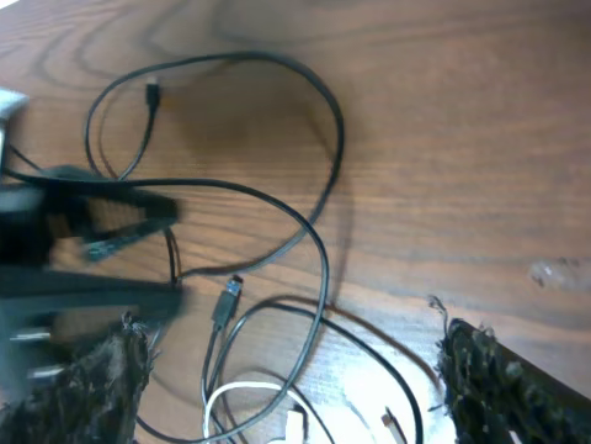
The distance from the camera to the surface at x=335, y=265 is 30 cm.
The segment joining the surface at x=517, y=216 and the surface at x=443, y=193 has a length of 5 cm.
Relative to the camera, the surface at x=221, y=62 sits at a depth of 36 cm.
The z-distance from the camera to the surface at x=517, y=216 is 25 cm.
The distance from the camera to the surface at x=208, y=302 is 36 cm.
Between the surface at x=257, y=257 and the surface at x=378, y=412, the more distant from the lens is the surface at x=257, y=257.
